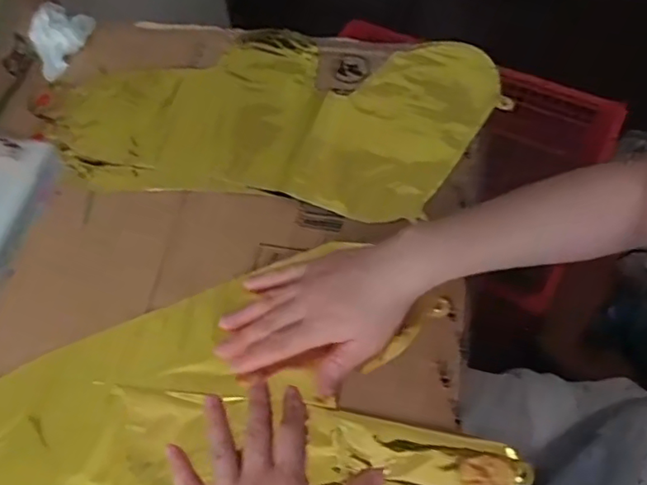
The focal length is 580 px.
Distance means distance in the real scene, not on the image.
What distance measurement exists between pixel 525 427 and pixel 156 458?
333mm

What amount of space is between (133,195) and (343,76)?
23.2cm

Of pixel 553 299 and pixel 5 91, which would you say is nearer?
pixel 5 91

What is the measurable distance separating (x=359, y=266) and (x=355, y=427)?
0.12 metres

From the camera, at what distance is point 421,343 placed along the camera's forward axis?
0.44 meters

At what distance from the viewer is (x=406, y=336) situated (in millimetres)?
445

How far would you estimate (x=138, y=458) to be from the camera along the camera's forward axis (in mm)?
406

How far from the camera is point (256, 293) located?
0.46 meters

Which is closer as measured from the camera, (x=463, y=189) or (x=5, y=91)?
(x=463, y=189)

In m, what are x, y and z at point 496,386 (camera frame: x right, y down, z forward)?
(0.173, 0.144, 0.582)

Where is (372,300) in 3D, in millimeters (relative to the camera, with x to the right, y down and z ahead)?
(36, 42, 421)

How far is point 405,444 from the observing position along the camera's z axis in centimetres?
42.0

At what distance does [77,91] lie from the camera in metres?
0.58

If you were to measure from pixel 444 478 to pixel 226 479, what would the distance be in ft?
0.48

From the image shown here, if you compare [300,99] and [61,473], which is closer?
[61,473]

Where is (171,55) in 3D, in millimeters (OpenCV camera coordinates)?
(-158, -193, 600)

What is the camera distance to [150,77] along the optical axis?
23.26 inches

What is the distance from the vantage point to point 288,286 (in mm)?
443

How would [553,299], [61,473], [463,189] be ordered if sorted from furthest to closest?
[553,299]
[463,189]
[61,473]

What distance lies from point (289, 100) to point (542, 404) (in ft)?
1.26

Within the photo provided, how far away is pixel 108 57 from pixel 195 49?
9.1 cm

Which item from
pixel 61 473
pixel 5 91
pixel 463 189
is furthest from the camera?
pixel 5 91

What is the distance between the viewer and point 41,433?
414 millimetres
